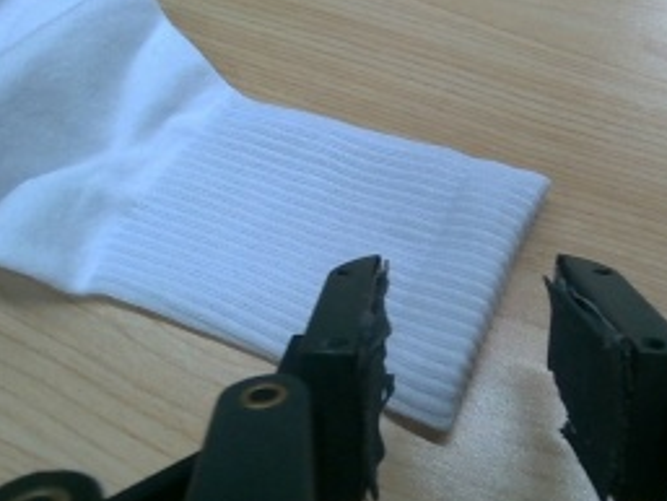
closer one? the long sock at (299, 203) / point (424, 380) point (424, 380)
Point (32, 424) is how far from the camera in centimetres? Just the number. 14.6
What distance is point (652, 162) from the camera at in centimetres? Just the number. 14.7
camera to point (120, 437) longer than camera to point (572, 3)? no
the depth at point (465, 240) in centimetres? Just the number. 14.5
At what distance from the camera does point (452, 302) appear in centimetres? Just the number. 13.8
